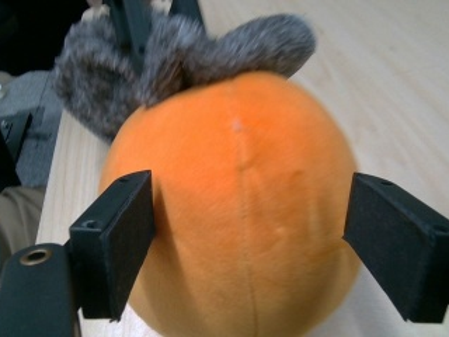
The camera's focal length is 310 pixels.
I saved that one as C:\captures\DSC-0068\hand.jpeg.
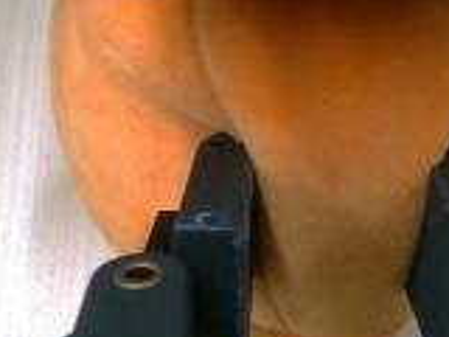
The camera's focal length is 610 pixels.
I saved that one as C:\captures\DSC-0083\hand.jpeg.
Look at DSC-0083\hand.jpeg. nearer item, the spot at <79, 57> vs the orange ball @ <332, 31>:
The orange ball @ <332, 31>
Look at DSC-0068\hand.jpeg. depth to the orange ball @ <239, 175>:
10.7 centimetres
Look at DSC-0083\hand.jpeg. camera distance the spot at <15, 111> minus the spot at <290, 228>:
11.8 centimetres
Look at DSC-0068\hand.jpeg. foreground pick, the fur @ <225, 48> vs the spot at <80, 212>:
The fur @ <225, 48>
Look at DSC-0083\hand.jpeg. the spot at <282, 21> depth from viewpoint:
7.8 centimetres
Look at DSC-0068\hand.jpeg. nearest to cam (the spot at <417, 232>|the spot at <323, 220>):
The spot at <417, 232>
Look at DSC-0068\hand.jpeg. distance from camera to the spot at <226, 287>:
10.5 centimetres
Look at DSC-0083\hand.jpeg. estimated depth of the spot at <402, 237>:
8.8 centimetres
